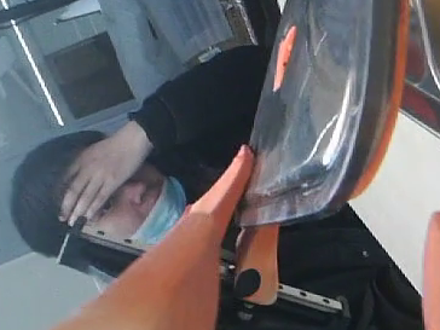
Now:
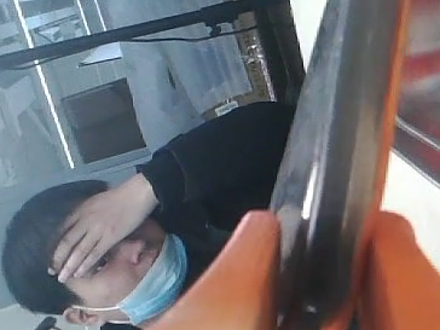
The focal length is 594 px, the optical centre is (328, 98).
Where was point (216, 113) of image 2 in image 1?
[200, 60]
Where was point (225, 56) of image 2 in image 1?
[203, 3]
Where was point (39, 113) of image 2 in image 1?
[21, 73]
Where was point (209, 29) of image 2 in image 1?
out of view
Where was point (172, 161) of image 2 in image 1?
[162, 107]
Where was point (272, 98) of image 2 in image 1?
[254, 42]
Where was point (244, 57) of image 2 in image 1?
[223, 3]
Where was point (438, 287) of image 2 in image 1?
on the gripper
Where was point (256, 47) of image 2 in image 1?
out of view
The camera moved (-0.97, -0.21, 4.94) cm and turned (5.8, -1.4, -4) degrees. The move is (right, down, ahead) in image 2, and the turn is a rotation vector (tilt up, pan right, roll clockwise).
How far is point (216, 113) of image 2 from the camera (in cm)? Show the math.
In image 1: (200, 60)
Lens distortion: small
Corrected for the turn = (200, 60) rotated by (-5.8, 1.4, 4) degrees = (216, 112)
Parallax in y = 112 - 113 = -1 px, too small to triangulate
Depth by eye ≈ 191.9 cm
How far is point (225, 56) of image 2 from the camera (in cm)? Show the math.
In image 1: (203, 3)
Lens distortion: small
Corrected for the turn = (203, 3) rotated by (-5.8, 1.4, 4) degrees = (224, 56)
Parallax in x = 224 - 225 = -1 px, too small to triangulate
Depth by eye ≈ 182.6 cm
